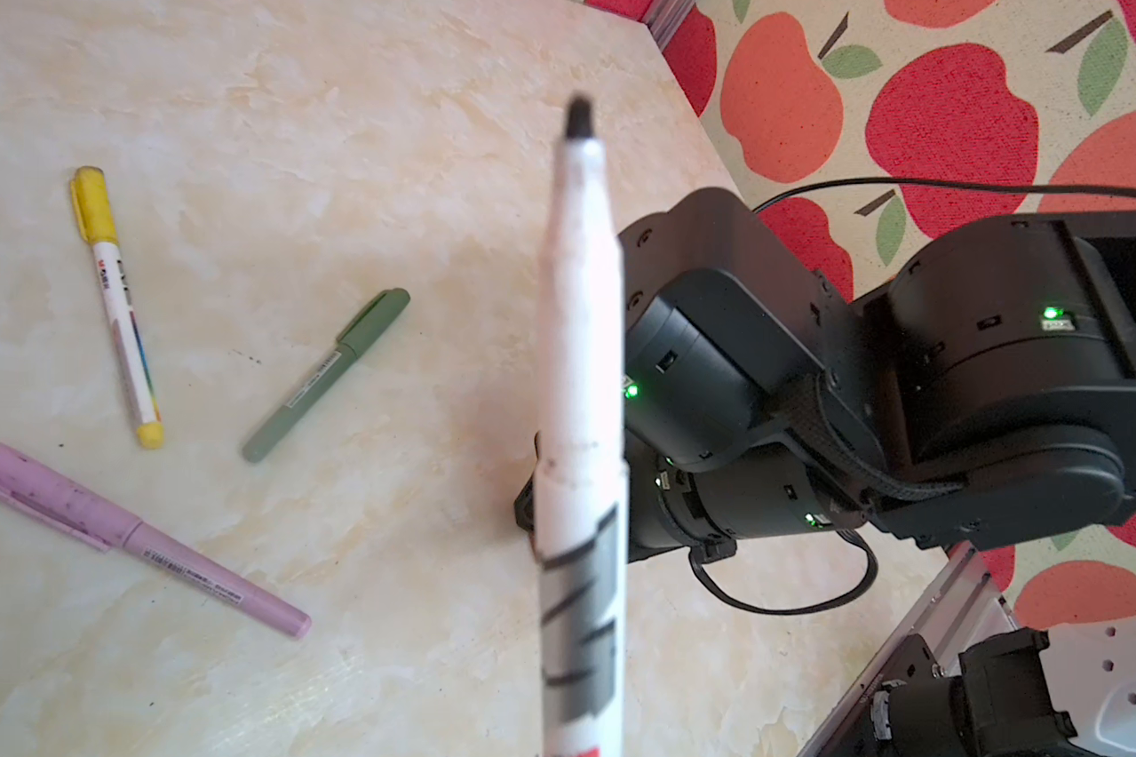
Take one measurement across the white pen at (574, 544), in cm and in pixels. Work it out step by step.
Real span ≈ 1.0 cm
Edges: (533, 544), (625, 546)
Span in the image = √((625 - 533)² + (546 - 544)²) = 92 px
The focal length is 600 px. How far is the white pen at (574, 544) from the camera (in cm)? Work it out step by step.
Distance = focal length · real span / span in the image = 600 · 1.0 / 92 = 6.5 cm
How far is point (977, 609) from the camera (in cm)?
63.7
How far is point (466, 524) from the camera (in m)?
0.35
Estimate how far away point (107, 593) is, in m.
0.24
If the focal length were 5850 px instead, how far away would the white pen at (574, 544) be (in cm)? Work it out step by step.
Distance = focal length · real span / span in the image = 5850 · 1.0 / 92 = 63.6 cm
